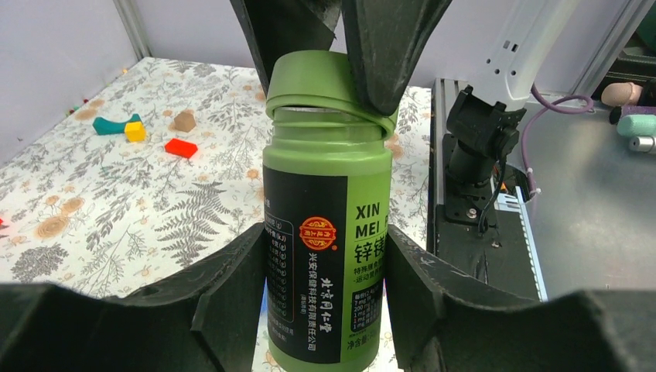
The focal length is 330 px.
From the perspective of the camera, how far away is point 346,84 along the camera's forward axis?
0.342 feet

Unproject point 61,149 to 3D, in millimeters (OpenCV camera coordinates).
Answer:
(-479, -72, 588)

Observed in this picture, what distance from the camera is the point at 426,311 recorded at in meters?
0.082

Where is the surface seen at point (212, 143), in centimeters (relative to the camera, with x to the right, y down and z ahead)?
(-21.1, -8.2, 59.7)

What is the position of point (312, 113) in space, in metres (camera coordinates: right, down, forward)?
(-0.005, -0.024, 0.106)

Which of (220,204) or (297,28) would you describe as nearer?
(297,28)

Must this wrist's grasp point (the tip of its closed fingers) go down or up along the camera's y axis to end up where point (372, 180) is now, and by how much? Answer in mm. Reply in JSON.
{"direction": "up", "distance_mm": 22}

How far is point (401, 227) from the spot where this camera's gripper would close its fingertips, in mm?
340

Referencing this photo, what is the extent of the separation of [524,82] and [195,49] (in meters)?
0.747

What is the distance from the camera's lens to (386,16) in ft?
0.315

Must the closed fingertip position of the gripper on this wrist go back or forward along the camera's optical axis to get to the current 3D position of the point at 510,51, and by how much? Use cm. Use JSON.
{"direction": "forward", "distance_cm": 23.0}

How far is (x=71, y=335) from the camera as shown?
0.039 m

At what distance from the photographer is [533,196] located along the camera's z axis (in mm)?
506

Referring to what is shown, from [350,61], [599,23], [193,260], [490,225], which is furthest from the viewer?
[599,23]

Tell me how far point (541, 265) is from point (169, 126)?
0.653m

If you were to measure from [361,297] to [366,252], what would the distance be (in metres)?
0.017

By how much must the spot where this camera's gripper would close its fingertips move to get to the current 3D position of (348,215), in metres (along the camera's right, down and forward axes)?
(0.008, -0.010, -0.038)

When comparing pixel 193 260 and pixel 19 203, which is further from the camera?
pixel 19 203

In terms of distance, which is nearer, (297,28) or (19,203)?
(297,28)

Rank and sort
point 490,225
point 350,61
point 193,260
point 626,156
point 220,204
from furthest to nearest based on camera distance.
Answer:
point 626,156 → point 220,204 → point 490,225 → point 193,260 → point 350,61

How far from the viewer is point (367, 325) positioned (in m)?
0.125

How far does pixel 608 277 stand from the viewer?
1.363 feet

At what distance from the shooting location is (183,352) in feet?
0.206

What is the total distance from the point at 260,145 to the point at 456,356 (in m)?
0.562

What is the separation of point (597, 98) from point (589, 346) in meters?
0.876

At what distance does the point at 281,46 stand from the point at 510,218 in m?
0.447

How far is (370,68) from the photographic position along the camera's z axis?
97 mm
